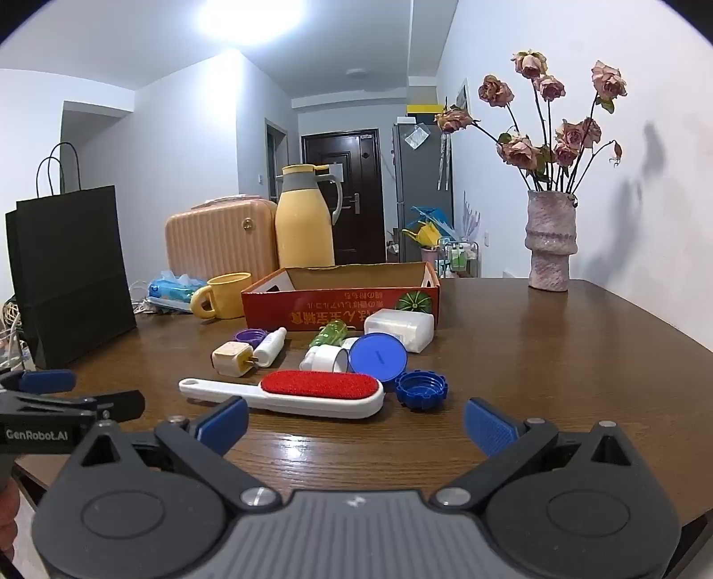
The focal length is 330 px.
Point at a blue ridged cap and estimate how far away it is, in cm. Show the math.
Location: (421, 389)
Opposite edges: (395, 390), (448, 390)
Apparent span = 448 - 395 = 53 px
Actual span ~ 5.4 cm
Depth = focal length * actual span / apparent span = 330 * 5.4 / 53 = 33.6 cm
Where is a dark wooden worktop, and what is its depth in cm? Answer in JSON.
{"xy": [557, 365], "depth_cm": 37.4}
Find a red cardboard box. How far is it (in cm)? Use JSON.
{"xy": [341, 307], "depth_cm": 52.4}
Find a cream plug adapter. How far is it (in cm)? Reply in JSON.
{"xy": [232, 359], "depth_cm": 39.8}
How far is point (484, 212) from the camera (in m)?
1.988
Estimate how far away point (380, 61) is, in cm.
296.6
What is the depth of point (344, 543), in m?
0.044
